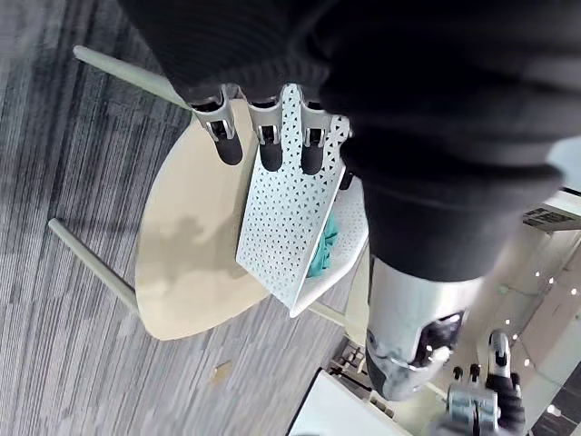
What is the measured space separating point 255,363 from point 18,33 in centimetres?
194.6

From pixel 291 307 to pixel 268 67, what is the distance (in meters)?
0.363

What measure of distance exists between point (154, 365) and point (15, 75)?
1030 millimetres

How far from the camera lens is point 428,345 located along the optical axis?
74 millimetres

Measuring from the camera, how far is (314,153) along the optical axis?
0.515 ft

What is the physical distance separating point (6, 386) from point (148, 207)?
32.77 inches

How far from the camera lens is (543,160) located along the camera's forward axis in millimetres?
49

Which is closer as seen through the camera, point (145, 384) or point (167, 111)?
point (167, 111)

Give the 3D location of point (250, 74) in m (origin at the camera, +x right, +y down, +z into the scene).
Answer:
(-0.012, -0.038, 0.068)

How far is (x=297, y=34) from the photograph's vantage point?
0.172 ft

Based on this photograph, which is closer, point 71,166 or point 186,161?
point 186,161

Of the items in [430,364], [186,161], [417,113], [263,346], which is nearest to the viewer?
[417,113]

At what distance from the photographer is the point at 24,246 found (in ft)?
1.946

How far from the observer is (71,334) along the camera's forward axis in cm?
77.3

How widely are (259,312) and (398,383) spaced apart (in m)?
1.620

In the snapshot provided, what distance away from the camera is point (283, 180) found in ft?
1.180

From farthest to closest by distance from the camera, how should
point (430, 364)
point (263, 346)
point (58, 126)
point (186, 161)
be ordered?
point (263, 346) > point (58, 126) > point (186, 161) > point (430, 364)

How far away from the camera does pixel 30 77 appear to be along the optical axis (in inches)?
19.28

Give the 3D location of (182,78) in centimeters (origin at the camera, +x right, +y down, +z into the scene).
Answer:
(-3.2, -4.1, 7.7)

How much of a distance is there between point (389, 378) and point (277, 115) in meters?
0.122

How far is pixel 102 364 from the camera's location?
0.896 metres

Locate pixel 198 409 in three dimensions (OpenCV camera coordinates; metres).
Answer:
(-0.559, 1.021, 1.539)

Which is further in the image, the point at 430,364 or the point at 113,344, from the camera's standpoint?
the point at 113,344
